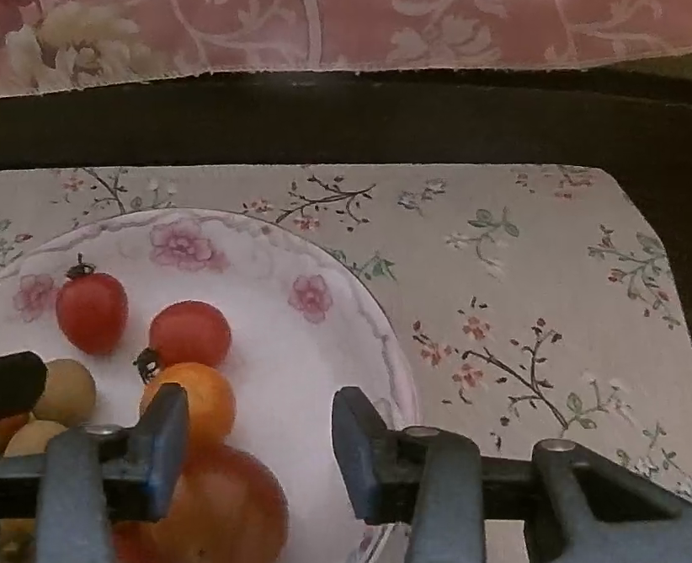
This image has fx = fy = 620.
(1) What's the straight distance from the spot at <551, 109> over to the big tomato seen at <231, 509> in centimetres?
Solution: 21.8 centimeters.
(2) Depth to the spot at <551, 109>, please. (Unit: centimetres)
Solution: 27.2 centimeters.
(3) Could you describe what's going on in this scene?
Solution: A robot gripper is positioned over a plate of small round produce in red, orange and tan. The plate has pink flowers around its rim and rests on a pale floral mat. A dark strip and some pink patterned material are visible behind it.
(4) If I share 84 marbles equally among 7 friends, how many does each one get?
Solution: 12 marbles each
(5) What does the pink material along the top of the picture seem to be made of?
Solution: It looks like woven fabric.
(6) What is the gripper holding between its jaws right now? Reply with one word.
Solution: Nothing
